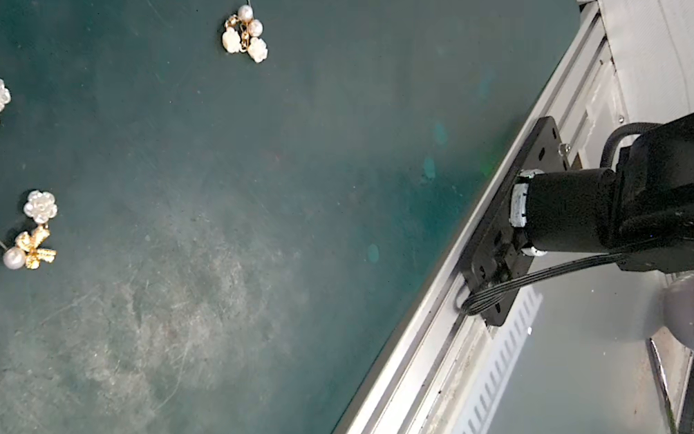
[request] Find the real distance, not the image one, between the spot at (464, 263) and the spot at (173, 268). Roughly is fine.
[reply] 25 cm
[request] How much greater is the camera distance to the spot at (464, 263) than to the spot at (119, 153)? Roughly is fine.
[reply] 21 cm
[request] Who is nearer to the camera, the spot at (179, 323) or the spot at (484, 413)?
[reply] the spot at (179, 323)
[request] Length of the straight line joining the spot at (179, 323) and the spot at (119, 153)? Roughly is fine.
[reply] 8 cm
